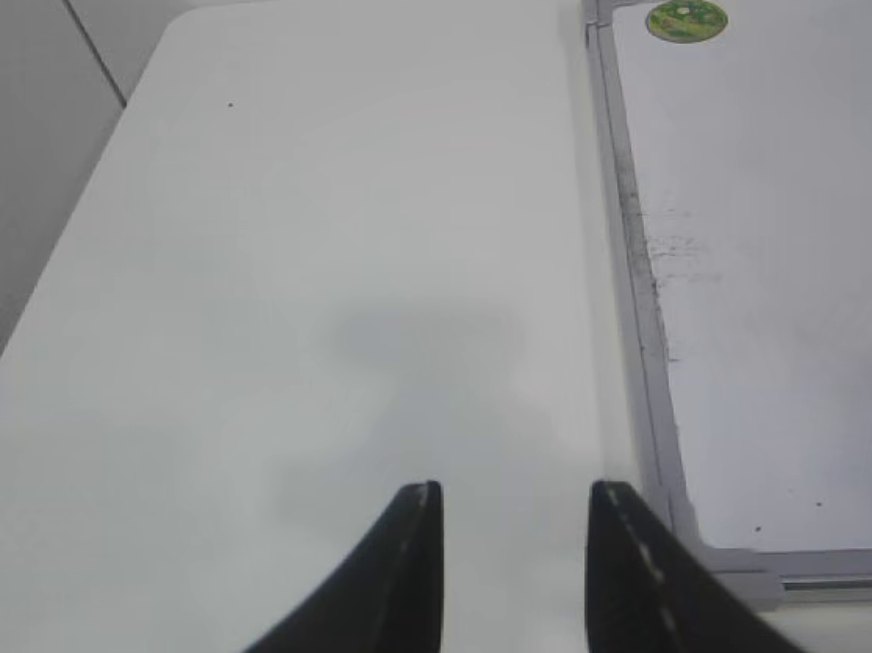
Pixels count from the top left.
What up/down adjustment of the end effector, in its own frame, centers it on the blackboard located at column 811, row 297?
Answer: down by 4.3 cm
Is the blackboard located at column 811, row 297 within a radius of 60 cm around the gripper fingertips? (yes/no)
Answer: yes
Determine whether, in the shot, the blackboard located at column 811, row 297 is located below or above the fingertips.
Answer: above
